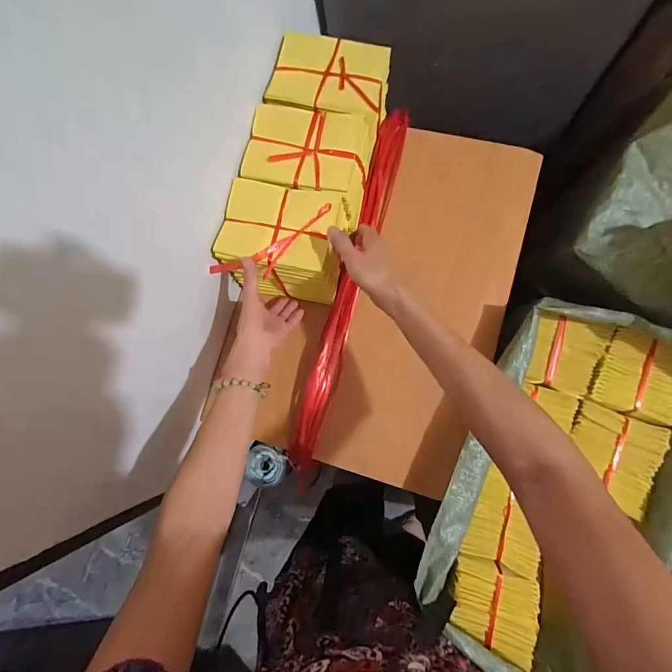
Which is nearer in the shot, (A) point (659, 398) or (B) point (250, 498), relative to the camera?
(A) point (659, 398)

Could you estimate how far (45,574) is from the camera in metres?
1.44

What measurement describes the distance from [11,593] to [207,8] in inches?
77.13

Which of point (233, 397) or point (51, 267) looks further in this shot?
point (233, 397)

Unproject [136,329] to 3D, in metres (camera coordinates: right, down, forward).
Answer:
(-0.246, -0.008, 0.451)

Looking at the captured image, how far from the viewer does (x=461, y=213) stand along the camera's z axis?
0.62 m

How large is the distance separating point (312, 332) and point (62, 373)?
346mm

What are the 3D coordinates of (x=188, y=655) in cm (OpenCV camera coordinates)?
(-11.5, 24.8, 28.4)

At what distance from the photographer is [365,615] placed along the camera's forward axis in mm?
451

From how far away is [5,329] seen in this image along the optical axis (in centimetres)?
30.5

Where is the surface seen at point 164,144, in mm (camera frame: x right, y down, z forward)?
(-213, -237, 454)

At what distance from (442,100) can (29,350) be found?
819 mm

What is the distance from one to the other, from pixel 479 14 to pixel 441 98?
0.14 meters

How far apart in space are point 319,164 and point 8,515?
0.52m

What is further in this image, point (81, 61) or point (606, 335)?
point (606, 335)

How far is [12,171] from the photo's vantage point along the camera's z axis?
0.976 ft

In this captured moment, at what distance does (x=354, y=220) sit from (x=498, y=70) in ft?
1.38

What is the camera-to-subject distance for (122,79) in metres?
0.39

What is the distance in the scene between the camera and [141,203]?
44.0 centimetres

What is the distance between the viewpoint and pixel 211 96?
19.28 inches

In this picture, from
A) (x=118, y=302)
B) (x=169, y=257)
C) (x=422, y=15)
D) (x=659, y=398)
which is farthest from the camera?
(x=422, y=15)

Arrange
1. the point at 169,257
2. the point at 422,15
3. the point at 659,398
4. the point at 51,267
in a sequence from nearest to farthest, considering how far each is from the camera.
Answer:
the point at 51,267
the point at 169,257
the point at 659,398
the point at 422,15

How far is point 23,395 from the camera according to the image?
333mm
